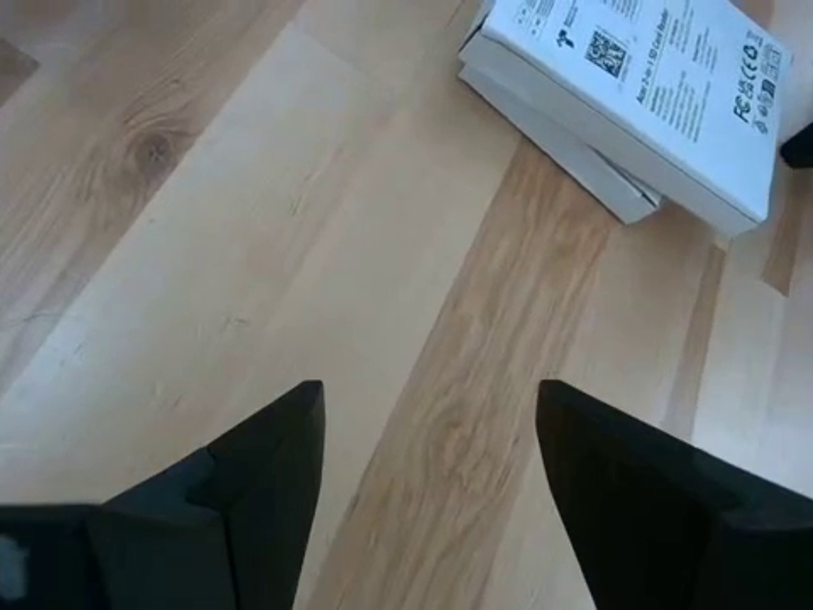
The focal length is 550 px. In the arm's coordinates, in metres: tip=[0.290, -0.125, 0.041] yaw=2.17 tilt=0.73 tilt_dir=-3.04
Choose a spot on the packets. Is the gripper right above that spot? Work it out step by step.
Packets: pixel (629, 77)
Going straight down, the gripper lands at: (357, 424)
Gap right in the image ≈ 0.077 m
Gap up in the image ≈ 0.108 m
Image right, in the arm's axes = (cos(yaw), sin(yaw)) = (cos(2.17), sin(2.17)) = (-0.564, 0.826)
Image up, in the arm's axes = (-sin(yaw), cos(yaw)) = (-0.826, -0.564)
Move = gap right × image right + gap up × image up = 0.077 × (-0.564, 0.826) + 0.108 × (-0.826, -0.564) = (-0.133, 0.003) m
Goal = tip + move = (0.290, -0.125) + (-0.133, 0.003) = (0.157, -0.122) m
Distance to move = √((-0.133)² + 0.003²) = 0.133 m
Lined up (within 0.02 m)? 0.133 ≥ 0.02, so no
